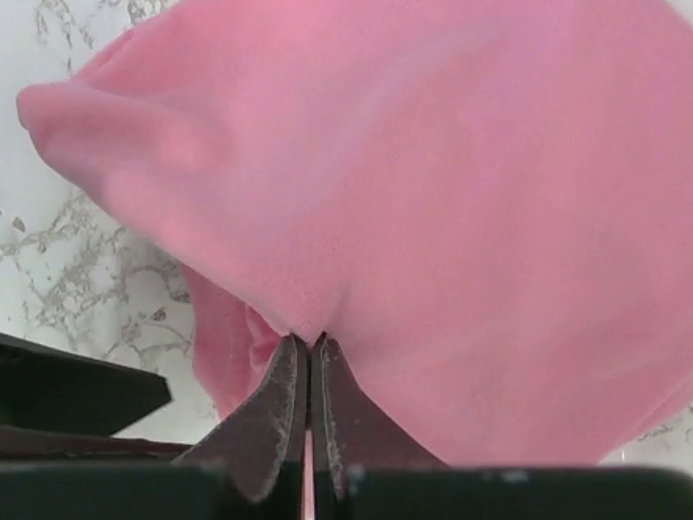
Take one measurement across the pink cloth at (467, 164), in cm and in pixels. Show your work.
Physical size ≈ 23.6 cm
Edge pixels: (195, 363), (674, 14)
Size in pixels = √((674 − 195)² + (363 − 14)²) = 593 px
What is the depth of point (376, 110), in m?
0.219
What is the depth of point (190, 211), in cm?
19.0
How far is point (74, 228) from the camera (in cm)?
30.0
